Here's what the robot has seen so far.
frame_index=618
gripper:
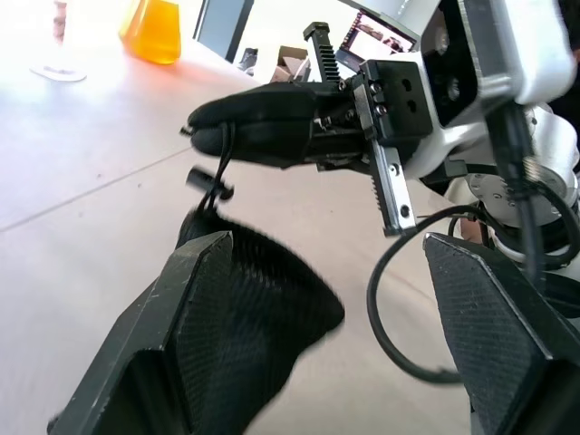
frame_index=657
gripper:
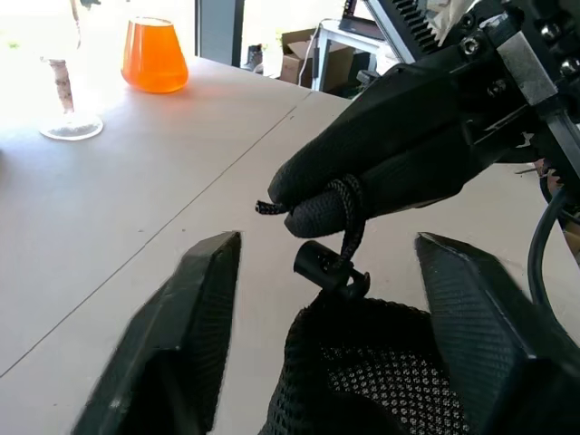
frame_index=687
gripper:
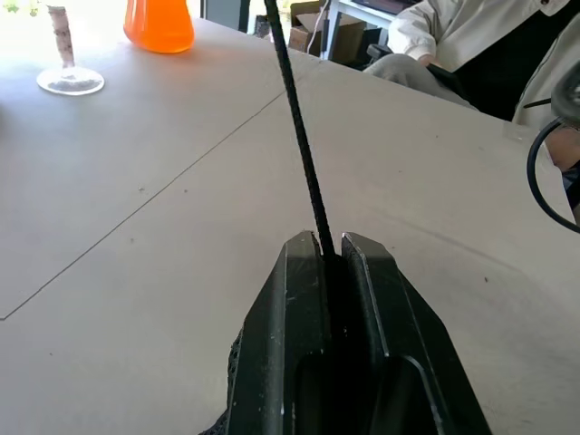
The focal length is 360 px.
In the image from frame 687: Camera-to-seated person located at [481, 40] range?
0.838 m
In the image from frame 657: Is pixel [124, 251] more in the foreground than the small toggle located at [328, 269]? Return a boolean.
false
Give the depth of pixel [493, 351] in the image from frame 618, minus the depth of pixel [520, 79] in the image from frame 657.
-0.032 m
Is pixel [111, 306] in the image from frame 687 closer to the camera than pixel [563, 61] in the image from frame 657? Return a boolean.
false
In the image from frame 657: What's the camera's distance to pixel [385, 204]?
0.101 m
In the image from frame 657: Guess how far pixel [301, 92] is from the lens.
0.625 m
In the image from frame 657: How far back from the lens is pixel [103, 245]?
0.285 m
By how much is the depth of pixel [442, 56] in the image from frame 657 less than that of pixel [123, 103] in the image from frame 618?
0.324 m
